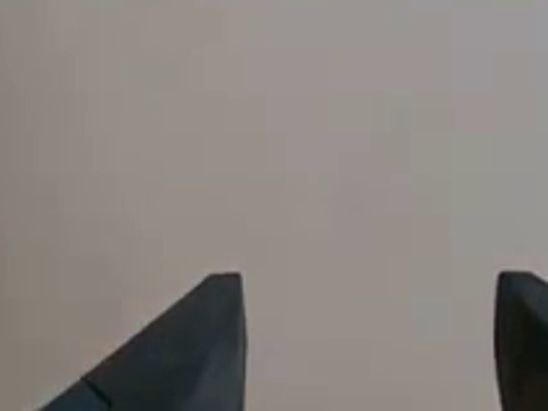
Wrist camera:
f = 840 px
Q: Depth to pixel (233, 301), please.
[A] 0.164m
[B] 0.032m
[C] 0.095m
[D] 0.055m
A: C
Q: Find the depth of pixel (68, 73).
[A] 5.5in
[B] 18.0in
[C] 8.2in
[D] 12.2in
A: C
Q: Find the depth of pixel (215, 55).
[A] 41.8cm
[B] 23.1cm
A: B
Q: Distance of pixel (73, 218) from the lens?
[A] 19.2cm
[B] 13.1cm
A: A
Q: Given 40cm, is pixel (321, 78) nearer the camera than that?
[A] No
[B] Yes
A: B
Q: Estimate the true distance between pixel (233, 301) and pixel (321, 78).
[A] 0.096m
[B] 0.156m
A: B
